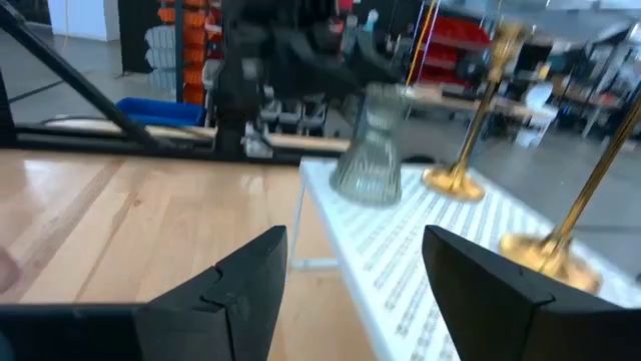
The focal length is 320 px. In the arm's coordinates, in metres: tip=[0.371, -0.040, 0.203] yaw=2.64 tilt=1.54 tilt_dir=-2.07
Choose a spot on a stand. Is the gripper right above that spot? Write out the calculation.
Stand: at (549, 257)
Going straight down, the gripper lands: below the picture
Offset right in the picture ~ 0.162 m
Offset up in the picture ~ 0.099 m
Picture right, in the arm's axes = (cos(yaw), sin(yaw)) = (cos(2.64), sin(2.64)) = (-0.877, 0.481)
Picture up, in the arm's axes = (-sin(yaw), cos(yaw)) = (-0.481, -0.877)
Move = offset right * picture right + offset up * picture up = 0.162 * (-0.877, 0.481) + 0.099 * (-0.481, -0.877) = (-0.190, -0.009) m
New position = tip + move = (0.371, -0.040) + (-0.190, -0.009) = (0.181, -0.049) m
Distance to move = sqrt((-0.190)**2 + (-0.009)**2) = 0.190 m
Lined up (within 0.02 m)? 0.190 >= 0.02, so no
